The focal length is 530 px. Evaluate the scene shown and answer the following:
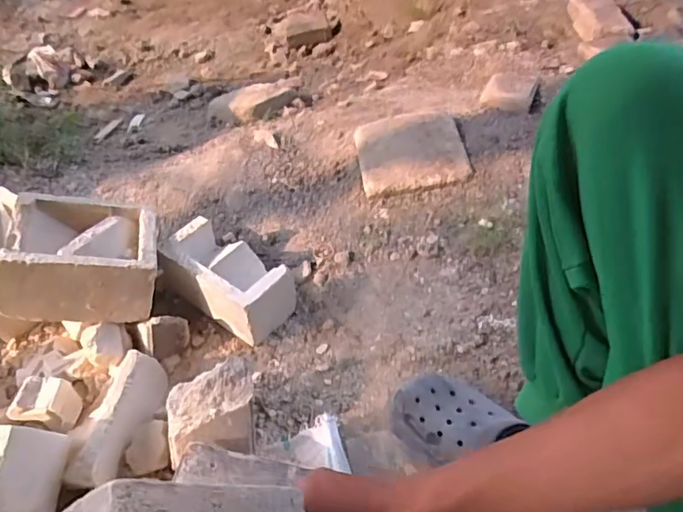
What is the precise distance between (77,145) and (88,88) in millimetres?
371

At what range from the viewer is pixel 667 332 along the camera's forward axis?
37.3 cm

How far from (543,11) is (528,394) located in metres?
1.257

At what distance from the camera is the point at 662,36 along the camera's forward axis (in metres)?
1.283

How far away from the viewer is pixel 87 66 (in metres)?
1.791

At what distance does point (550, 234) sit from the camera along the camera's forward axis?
407mm

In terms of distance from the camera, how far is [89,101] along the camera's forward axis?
1681 mm

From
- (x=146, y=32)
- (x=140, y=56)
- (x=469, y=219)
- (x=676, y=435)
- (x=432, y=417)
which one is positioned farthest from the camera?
(x=146, y=32)

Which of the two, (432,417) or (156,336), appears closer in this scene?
(432,417)

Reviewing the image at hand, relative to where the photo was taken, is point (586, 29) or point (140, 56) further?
point (140, 56)

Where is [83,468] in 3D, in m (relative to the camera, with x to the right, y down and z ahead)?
(-0.297, 0.245, 0.608)

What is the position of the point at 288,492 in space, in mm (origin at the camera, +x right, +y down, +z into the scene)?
(-38, 167, 373)

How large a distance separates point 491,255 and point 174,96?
48.88 inches

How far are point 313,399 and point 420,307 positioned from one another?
0.217 m

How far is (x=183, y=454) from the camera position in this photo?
0.625m

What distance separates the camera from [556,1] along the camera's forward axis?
1457mm

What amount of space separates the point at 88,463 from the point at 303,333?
33.6 cm

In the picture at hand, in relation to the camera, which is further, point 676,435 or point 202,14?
point 202,14

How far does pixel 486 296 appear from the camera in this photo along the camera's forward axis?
2.710 feet

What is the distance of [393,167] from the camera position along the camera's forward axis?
96.9cm

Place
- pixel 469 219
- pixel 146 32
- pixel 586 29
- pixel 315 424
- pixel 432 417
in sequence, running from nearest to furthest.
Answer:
pixel 432 417 < pixel 315 424 < pixel 469 219 < pixel 586 29 < pixel 146 32

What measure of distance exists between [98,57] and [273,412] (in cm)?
162.7

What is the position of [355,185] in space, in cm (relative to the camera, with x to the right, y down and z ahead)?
(2.6, -13.3, 100.0)
